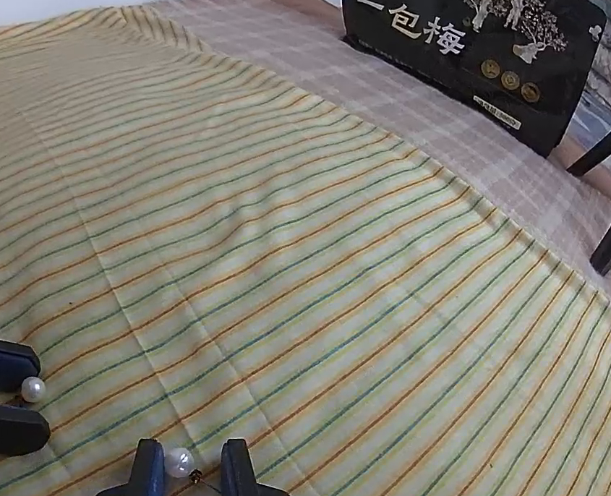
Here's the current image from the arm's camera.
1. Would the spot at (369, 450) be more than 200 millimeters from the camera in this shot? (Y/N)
N
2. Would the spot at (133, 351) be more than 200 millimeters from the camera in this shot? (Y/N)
N
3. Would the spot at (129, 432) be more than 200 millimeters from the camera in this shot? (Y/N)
N
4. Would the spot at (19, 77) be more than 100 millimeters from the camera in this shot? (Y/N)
Y
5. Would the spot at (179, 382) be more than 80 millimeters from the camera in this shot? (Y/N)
Y
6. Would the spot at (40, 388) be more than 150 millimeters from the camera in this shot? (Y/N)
N
